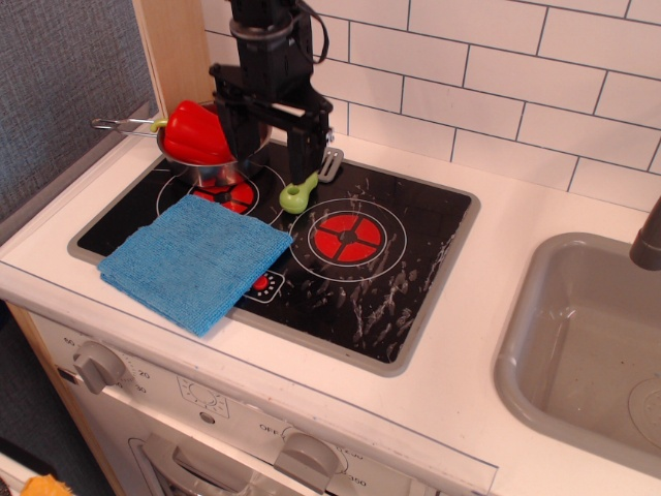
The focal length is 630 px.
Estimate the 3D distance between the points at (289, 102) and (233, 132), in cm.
6.2
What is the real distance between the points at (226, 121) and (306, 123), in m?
0.067
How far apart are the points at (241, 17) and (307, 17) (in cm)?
4.9
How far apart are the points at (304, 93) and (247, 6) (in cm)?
6.8
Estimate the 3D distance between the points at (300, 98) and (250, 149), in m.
0.081
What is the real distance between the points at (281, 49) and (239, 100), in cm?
6.5
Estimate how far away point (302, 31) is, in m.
0.409
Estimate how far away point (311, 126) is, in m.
0.416
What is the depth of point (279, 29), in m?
0.387
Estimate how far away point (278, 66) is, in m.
0.402
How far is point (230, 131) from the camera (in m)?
0.455
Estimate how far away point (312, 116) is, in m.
0.419
